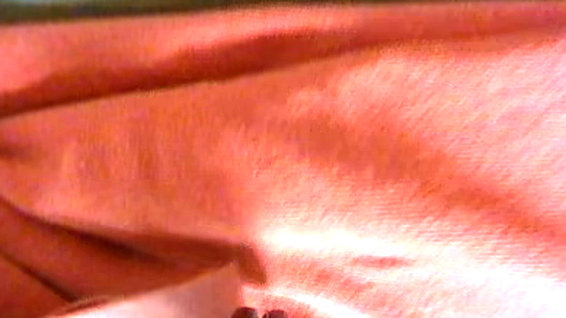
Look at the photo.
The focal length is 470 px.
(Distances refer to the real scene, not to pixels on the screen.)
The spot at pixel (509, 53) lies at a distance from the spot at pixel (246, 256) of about 2.4 inches.
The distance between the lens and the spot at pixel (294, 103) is 3.5 inches.
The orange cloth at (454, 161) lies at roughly 3.5 inches from the camera.
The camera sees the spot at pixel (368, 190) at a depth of 3.5 inches.
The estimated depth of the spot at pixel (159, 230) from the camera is 3.8 inches.
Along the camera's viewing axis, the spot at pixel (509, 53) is 3.3 inches out.
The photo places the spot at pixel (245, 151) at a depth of 3.6 inches.
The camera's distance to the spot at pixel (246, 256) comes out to 3.8 inches.
